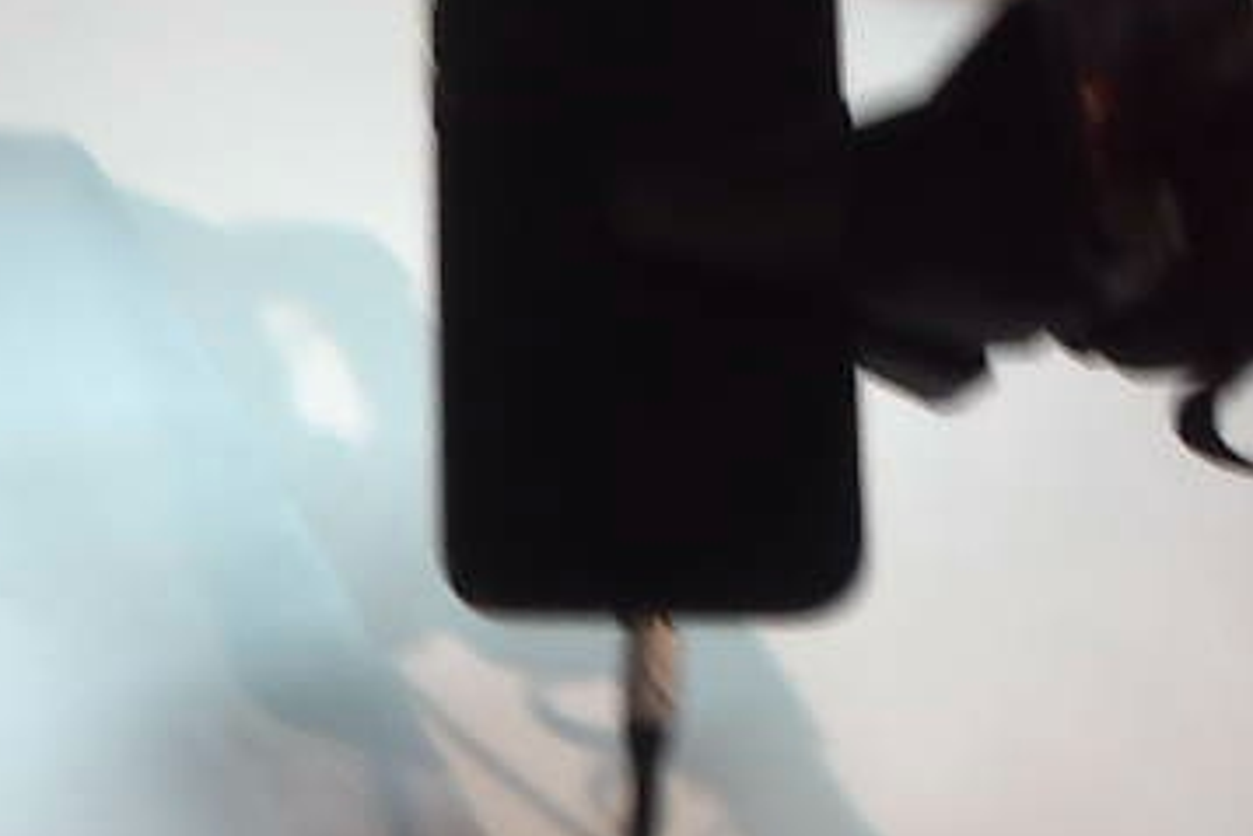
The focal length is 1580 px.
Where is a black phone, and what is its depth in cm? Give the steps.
Location: (645, 390)
Endpoints: (440, 202), (843, 195)
Apparent size = √((843 − 440)² + (202 − 195)²) = 403 px
Physical size ≈ 7.5 cm
Depth = focal length × physical size ÷ apparent size = 1580 × 7.5 ÷ 403 = 29.4 cm
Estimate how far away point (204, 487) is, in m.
0.358
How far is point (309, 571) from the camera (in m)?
0.361
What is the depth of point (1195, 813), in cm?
57.8
